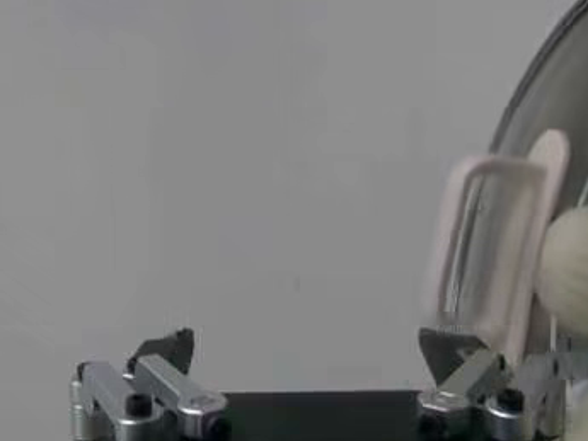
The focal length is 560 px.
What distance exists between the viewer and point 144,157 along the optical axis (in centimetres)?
56.7

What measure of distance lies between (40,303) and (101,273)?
0.244ft

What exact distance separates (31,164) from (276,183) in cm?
25.7

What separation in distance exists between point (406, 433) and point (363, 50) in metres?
0.469

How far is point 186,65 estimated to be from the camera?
22.13 inches

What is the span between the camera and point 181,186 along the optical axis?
56.6cm

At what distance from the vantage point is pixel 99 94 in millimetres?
568

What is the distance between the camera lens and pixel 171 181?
0.566m

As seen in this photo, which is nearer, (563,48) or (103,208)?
(563,48)

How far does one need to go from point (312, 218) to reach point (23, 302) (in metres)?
0.315

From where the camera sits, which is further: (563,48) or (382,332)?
(382,332)

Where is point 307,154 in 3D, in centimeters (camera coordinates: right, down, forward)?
(1.3, -6.7, 56.5)

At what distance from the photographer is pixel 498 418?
157 millimetres

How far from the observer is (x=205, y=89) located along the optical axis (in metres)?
0.562

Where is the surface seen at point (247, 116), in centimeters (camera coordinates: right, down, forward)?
(-4.7, -10.5, 56.3)

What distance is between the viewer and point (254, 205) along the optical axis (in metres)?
0.566
